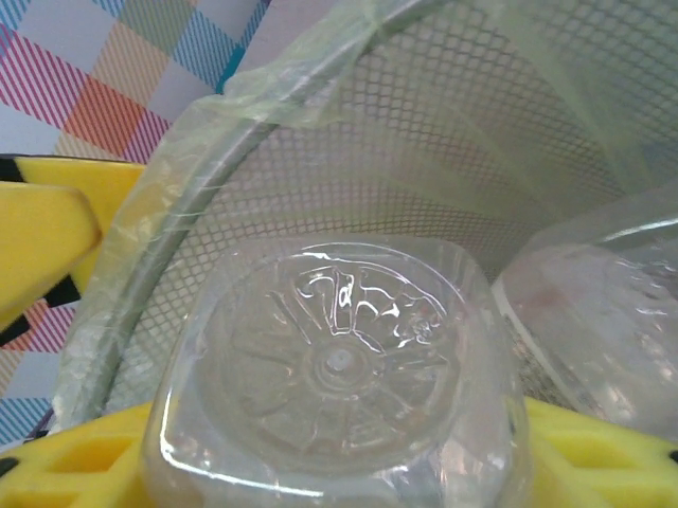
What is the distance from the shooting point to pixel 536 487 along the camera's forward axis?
6.4cm

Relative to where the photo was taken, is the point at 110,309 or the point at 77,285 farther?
the point at 77,285

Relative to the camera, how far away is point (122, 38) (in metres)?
0.590

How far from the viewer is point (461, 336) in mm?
78

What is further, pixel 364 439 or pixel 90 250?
pixel 90 250

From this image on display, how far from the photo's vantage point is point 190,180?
4.52 inches

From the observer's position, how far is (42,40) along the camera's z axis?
531mm

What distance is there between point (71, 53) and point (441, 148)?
2.067 ft

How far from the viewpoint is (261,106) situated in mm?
106

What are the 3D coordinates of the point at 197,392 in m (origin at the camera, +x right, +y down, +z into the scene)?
(-0.024, 0.024, 0.073)

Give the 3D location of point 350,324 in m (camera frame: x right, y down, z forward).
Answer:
(0.003, 0.014, 0.082)

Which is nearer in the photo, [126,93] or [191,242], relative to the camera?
[191,242]

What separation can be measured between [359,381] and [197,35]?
0.729 metres

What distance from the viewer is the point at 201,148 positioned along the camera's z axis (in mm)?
114

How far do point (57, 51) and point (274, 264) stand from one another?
0.634 meters

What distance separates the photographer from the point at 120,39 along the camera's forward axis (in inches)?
23.18

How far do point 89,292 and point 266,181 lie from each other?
0.204 feet

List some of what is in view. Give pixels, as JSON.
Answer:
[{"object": "clear bottle", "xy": [339, 372]}]
